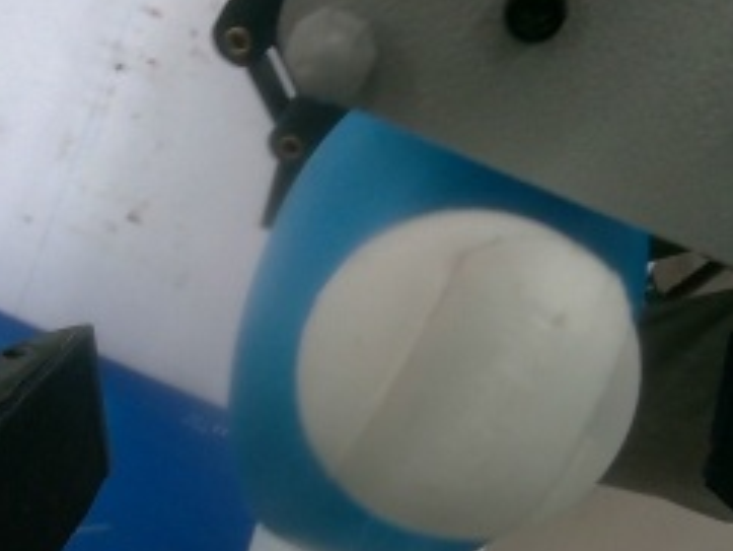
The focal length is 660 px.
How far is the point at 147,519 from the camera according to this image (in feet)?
0.799

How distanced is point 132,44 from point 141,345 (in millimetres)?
158

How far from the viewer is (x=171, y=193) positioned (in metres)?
0.347

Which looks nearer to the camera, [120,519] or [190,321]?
[120,519]

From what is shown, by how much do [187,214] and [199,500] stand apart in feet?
0.497

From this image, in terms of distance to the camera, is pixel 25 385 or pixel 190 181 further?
pixel 190 181

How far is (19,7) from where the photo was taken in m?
0.331

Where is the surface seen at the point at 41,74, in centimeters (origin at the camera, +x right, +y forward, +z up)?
(-16.8, 33.6, 10.3)

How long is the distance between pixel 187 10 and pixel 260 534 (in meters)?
0.290

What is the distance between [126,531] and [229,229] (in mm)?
167

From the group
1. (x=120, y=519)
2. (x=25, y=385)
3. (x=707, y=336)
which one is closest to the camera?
(x=25, y=385)

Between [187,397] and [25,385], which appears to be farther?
[187,397]

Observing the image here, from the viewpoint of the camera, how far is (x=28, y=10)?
0.331 m

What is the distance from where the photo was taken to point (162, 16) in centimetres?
33.3

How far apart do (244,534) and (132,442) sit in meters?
0.069

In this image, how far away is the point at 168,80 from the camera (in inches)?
13.30

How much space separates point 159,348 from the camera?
0.360 metres

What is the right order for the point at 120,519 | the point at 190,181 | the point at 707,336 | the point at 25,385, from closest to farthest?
the point at 25,385 → the point at 120,519 → the point at 190,181 → the point at 707,336

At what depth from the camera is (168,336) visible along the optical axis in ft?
1.177

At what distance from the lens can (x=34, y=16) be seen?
0.332 meters

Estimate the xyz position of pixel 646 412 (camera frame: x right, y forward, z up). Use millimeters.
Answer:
(206, 491, -101)

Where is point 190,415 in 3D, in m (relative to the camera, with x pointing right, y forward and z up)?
(-0.092, 0.337, -0.073)
